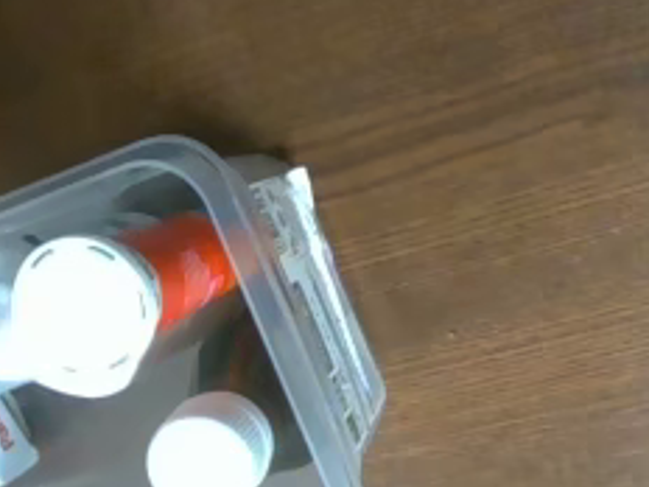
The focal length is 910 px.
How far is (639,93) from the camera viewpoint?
0.308 metres

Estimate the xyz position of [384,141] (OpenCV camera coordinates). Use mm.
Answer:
(23, -38, 335)

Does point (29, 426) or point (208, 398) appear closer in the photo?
point (208, 398)

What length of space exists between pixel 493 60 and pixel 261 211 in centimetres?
11.0

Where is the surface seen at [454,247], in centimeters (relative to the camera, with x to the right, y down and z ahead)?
(4.9, 0.2, 33.6)

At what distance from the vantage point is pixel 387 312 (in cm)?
34.7

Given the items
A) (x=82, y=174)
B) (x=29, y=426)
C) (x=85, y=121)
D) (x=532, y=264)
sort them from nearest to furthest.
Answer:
(x=82, y=174), (x=532, y=264), (x=85, y=121), (x=29, y=426)

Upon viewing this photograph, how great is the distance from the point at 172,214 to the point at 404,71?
0.101 metres

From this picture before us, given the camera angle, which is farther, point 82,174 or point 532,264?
point 532,264

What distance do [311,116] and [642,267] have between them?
134 mm

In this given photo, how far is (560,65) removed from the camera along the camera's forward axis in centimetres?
31.4

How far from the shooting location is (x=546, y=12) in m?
0.312

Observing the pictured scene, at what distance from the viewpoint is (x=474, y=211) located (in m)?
0.331

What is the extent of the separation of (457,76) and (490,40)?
0.018 m

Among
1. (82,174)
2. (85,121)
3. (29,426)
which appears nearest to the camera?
(82,174)

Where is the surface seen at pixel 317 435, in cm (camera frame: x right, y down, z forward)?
(-0.1, 5.4, 25.8)

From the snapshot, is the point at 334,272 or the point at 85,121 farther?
the point at 85,121

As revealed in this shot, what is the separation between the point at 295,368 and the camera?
259mm

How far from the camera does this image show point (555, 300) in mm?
329

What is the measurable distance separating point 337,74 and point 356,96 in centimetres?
1.1

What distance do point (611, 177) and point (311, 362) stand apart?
0.132m

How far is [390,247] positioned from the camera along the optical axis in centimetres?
34.2

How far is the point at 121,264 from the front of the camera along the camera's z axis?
0.702ft
